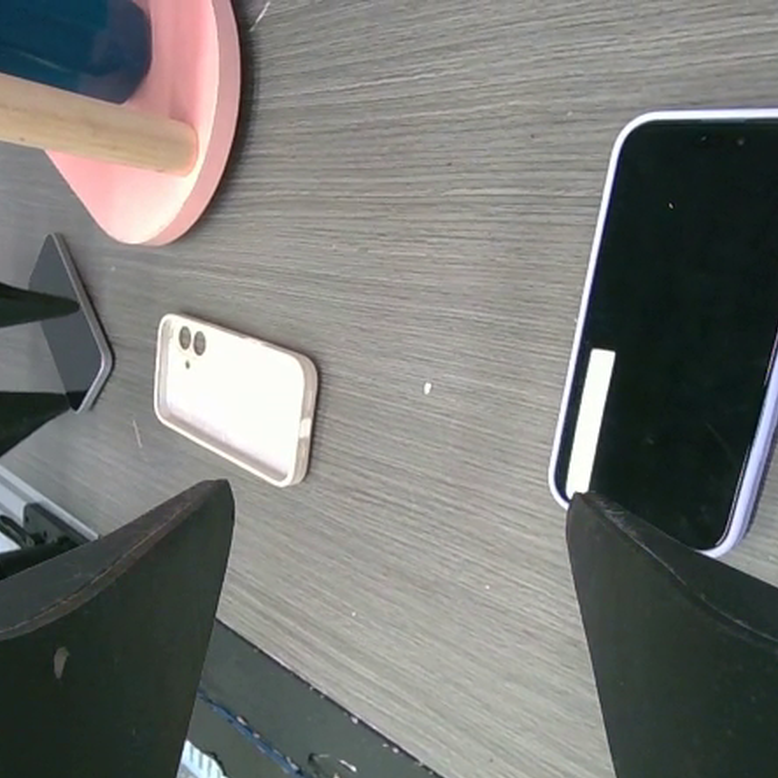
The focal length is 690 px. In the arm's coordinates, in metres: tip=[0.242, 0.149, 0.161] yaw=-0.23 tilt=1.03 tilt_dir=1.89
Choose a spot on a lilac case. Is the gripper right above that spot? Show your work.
Lilac case: pixel (705, 316)
Where the gripper would land: (641, 455)
Error right in the picture ≈ 0.022 m
Error up in the picture ≈ 0.049 m
Picture right, in the arm's axes = (cos(yaw), sin(yaw)) = (cos(-0.23), sin(-0.23)) = (0.974, -0.228)
Picture up, in the arm's axes = (-sin(yaw), cos(yaw)) = (0.228, 0.974)
Move = error right × picture right + error up × picture up = 0.022 × (0.974, -0.228) + 0.049 × (0.228, 0.974) = (0.033, 0.043) m
Target = tip + move = (0.242, 0.149) + (0.033, 0.043) = (0.275, 0.192) m
Distance to move = √(0.033² + 0.043²) = 0.054 m
Lined up (within 0.02 m)? 0.054 ≥ 0.02, so no
